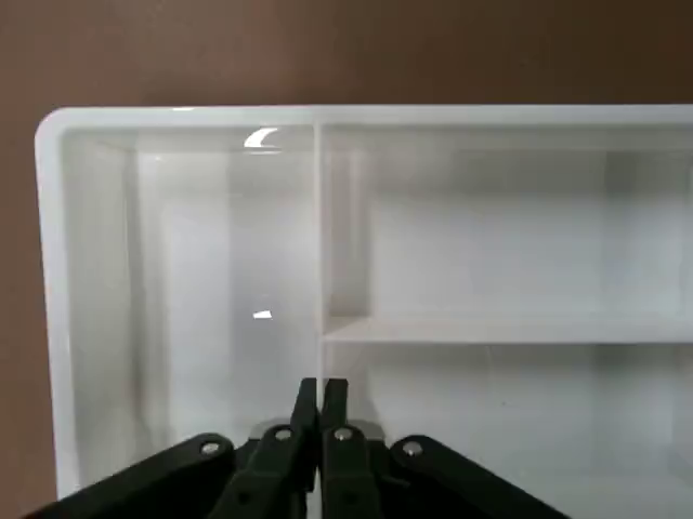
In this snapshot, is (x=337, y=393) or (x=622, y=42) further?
(x=622, y=42)

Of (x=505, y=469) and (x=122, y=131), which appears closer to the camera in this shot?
(x=122, y=131)

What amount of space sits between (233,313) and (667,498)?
0.191 metres

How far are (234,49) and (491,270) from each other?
0.135 m

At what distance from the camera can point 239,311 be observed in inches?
6.56

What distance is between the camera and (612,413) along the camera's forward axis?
16.6 cm

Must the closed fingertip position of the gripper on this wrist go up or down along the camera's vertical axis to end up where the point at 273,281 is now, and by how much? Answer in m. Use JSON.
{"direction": "up", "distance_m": 0.044}

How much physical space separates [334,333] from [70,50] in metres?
0.156

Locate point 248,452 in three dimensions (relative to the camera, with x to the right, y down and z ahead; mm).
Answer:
(-25, 47, 105)

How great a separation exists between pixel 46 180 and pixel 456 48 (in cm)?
15.5

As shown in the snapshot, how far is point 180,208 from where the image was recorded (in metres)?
0.163

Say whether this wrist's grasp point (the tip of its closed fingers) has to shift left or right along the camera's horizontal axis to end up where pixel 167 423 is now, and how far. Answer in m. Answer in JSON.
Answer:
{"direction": "left", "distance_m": 0.066}

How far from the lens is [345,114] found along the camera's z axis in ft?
0.443

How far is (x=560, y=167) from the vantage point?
15.7 cm

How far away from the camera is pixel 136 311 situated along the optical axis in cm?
16.5

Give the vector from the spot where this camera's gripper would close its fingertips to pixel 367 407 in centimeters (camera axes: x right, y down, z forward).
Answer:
(1.6, 0.7, 1.3)

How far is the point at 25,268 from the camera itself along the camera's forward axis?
175 millimetres

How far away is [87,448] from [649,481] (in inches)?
8.42

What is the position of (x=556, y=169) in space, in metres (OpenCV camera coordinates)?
(0.078, -0.036, 0.157)

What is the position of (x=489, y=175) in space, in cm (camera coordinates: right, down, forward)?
(5.3, -3.4, 15.8)

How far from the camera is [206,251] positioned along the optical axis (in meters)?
0.165

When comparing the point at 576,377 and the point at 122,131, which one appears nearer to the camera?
the point at 122,131

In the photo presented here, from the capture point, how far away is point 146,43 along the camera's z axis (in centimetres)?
16.8

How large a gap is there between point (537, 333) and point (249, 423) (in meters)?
0.120

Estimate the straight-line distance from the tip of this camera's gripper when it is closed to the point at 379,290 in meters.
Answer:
0.046
